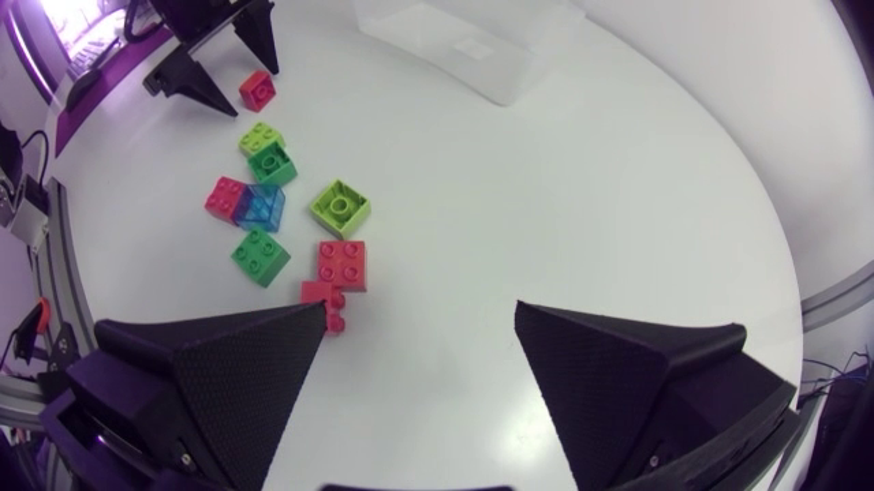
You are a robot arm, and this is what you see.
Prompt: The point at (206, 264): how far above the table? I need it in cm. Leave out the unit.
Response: 0.0

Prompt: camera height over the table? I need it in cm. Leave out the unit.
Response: 21.4

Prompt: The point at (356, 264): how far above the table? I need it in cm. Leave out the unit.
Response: 1.9

